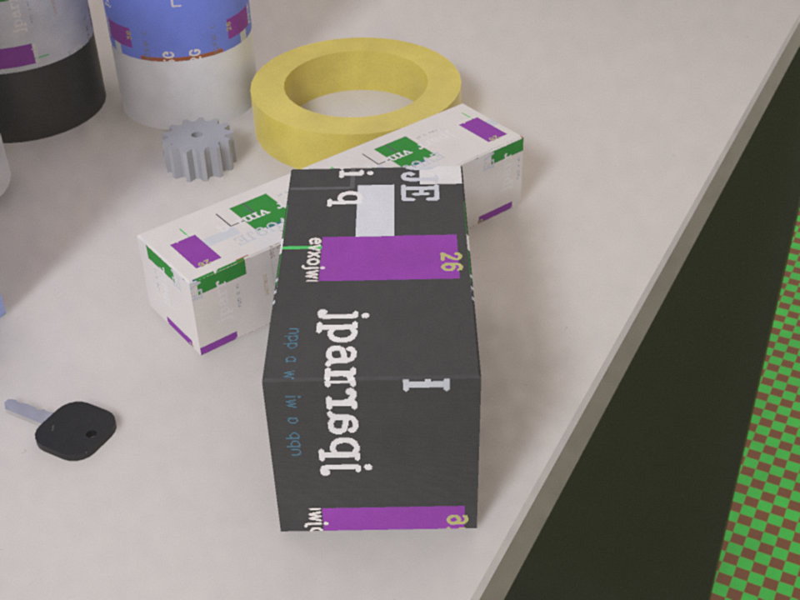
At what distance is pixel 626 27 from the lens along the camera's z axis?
706 millimetres

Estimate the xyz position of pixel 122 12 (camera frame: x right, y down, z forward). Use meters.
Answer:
(-0.141, -0.146, 0.583)

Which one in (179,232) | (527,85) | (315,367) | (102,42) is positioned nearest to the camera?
(315,367)

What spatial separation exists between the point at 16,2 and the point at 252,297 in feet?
0.72

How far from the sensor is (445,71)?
2.007 ft

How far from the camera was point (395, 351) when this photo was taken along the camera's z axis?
0.36 metres

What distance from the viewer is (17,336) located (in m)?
0.48

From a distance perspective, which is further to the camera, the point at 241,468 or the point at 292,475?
the point at 241,468

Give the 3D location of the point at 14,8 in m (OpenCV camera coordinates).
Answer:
(-0.191, -0.144, 0.567)

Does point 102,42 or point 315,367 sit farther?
point 102,42

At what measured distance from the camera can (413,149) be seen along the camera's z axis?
1.706ft

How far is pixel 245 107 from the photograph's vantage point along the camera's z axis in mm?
629

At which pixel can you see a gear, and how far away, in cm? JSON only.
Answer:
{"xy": [198, 149], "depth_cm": 56.5}

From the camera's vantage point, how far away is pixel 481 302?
491mm

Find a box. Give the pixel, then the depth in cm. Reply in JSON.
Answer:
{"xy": [374, 353], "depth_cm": 35.8}

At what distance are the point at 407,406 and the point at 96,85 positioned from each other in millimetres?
354

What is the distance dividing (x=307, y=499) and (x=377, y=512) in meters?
0.02

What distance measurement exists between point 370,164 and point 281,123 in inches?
3.20

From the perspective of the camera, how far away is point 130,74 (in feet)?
1.99
